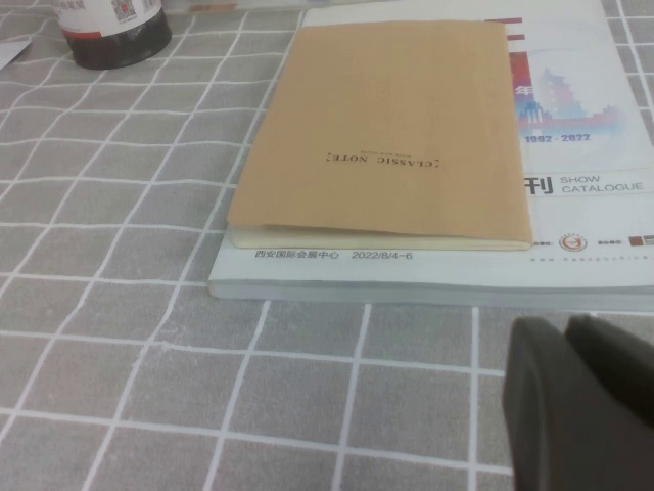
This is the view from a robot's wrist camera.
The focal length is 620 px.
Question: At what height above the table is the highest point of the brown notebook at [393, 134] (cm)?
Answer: 2.8

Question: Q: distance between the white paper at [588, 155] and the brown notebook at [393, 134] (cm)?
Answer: 10.3

